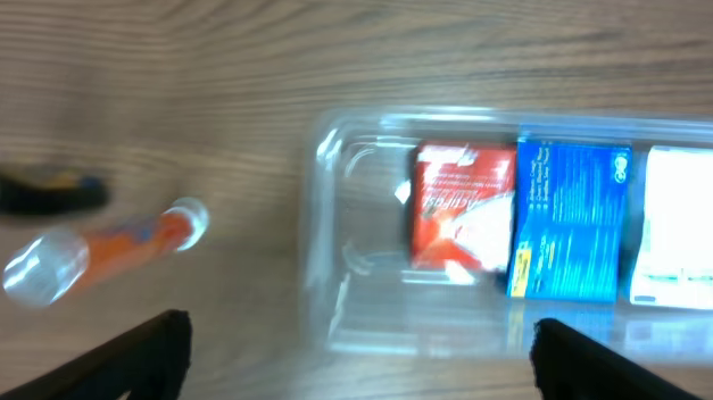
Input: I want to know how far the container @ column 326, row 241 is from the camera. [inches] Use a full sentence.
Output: The container @ column 326, row 241 is at a depth of 11.7 in.
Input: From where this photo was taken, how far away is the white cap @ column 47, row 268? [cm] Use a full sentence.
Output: From the lens, the white cap @ column 47, row 268 is about 16.3 cm away.
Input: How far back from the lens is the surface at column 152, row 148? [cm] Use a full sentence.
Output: The range from the camera to the surface at column 152, row 148 is 29.4 cm.
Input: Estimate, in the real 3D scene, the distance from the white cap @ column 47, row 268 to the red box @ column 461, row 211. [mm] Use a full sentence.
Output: The distance of the white cap @ column 47, row 268 from the red box @ column 461, row 211 is about 231 mm.
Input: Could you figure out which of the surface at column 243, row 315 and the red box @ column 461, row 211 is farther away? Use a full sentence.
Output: Checking the surface at column 243, row 315 against the red box @ column 461, row 211, the farther from the camera turns out to be the surface at column 243, row 315.
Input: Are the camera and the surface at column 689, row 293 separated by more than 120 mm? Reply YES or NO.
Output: YES.
